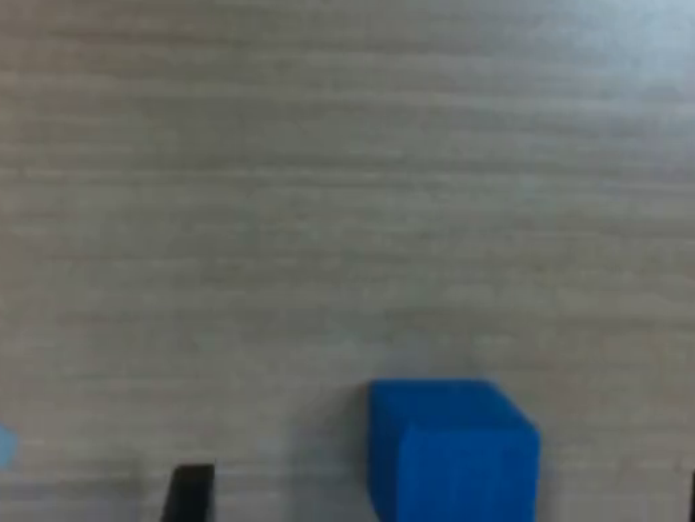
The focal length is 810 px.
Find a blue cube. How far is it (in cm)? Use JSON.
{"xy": [452, 447], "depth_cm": 14.4}
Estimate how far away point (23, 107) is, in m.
0.15
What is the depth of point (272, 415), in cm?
16.7
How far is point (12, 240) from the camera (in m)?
0.16
